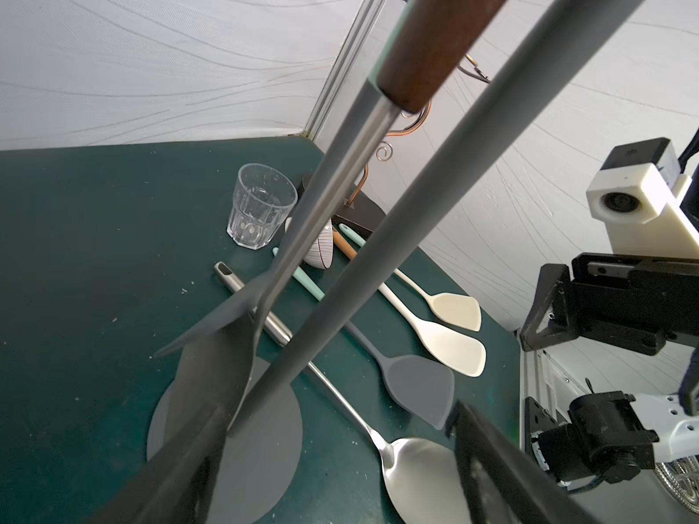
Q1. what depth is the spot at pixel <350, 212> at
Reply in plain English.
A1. The spot at pixel <350, 212> lies at roughly 598 millimeters from the camera.

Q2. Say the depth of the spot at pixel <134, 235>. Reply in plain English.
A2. From where the picture was taken, the spot at pixel <134, 235> is about 335 millimeters away.

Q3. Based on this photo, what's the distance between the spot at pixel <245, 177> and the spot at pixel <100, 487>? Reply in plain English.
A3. The real-world distance between the spot at pixel <245, 177> and the spot at pixel <100, 487> is approximately 318 millimeters.

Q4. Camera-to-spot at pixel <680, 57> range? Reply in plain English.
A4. The camera sees the spot at pixel <680, 57> at a depth of 464 millimeters.

